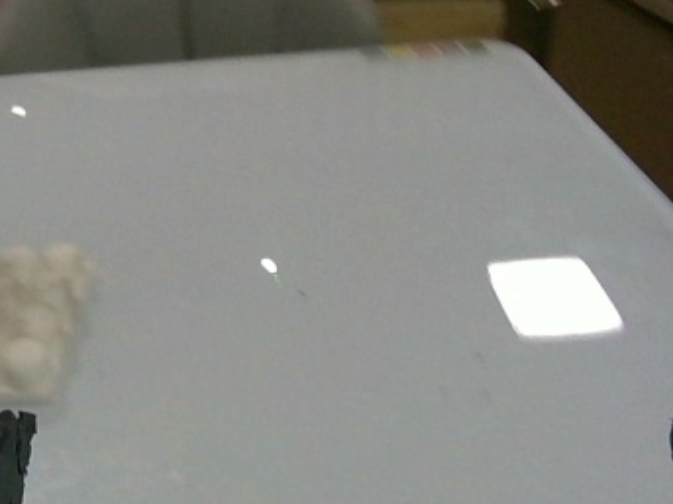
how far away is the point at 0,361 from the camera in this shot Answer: Estimated at 457 mm.
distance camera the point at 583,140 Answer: The depth is 726 mm.
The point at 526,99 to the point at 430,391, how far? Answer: Estimated: 429 mm.
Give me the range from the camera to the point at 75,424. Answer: 426 mm or so.
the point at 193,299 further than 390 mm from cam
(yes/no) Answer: yes
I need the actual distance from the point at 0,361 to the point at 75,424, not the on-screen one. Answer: Roughly 72 mm in a straight line.
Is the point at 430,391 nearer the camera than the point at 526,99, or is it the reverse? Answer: The point at 430,391 is nearer the lens.
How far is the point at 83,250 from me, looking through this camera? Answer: Looks like 563 mm.
